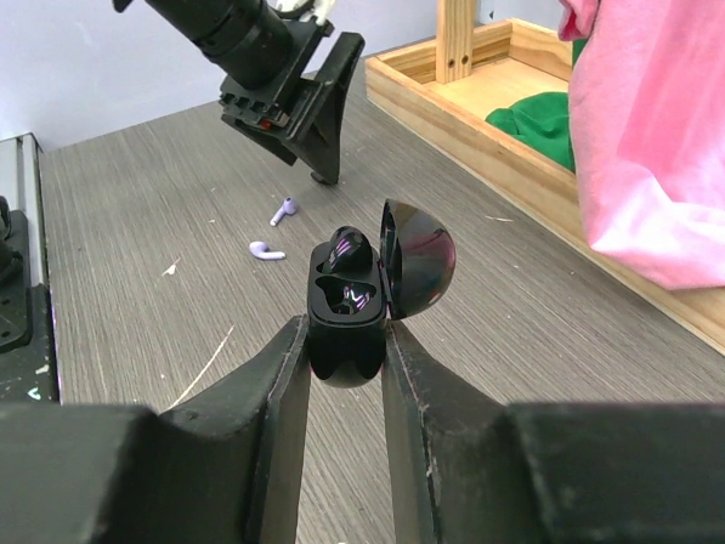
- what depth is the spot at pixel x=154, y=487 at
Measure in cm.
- Around 4.3 centimetres
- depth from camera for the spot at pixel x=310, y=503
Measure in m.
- Around 0.262 metres
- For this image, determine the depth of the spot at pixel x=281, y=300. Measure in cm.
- Around 37.4 centimetres
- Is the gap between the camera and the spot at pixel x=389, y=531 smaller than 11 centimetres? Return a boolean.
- False
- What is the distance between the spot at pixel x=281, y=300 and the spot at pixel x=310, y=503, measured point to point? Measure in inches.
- Around 6.2 inches
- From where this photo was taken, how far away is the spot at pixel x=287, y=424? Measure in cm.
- Around 9.5 centimetres
